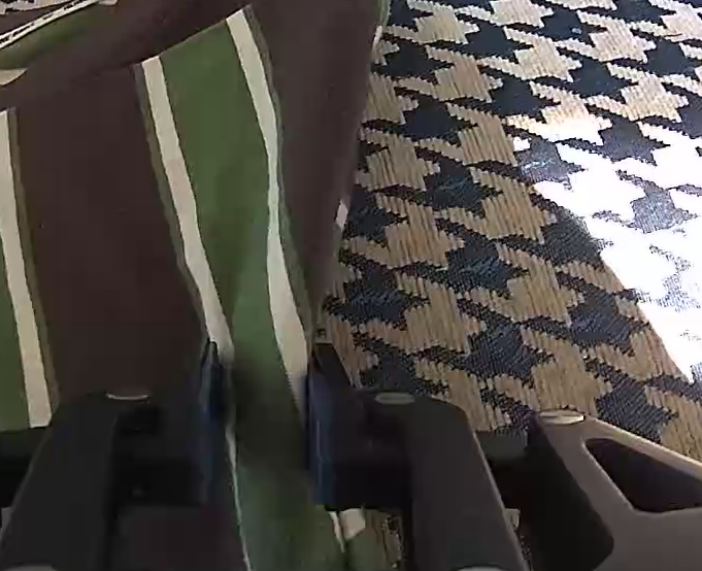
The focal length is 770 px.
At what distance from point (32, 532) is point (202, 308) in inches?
4.34

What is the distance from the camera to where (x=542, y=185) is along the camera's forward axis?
0.627 ft

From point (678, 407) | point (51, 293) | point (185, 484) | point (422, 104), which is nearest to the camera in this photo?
point (185, 484)

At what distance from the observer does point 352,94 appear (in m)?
0.174

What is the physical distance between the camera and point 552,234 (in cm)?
18.5

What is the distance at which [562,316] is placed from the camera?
17.5 centimetres

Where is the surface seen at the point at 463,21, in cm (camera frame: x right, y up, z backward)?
(3.5, 7.8, -21.9)

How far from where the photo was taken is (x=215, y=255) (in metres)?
0.178

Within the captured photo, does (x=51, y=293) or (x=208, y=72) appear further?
(x=208, y=72)

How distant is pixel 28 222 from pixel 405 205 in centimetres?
10.0

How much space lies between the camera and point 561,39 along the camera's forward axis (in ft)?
0.698

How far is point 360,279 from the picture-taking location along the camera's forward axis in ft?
0.607

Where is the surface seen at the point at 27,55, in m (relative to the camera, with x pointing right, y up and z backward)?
(-0.104, 0.073, -0.224)

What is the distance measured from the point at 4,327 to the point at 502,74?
5.94 inches

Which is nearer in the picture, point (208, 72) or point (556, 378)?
point (556, 378)

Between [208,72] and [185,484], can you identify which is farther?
[208,72]

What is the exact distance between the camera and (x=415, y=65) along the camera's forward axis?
21.3 centimetres

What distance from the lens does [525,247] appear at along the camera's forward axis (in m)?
0.184

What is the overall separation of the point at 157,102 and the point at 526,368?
0.122m

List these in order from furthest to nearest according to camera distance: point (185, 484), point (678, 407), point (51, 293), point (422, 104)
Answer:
point (422, 104) > point (51, 293) > point (678, 407) > point (185, 484)

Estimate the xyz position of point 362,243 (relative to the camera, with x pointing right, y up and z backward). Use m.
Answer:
(0.003, 0.010, -0.189)

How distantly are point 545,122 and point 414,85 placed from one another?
38 millimetres
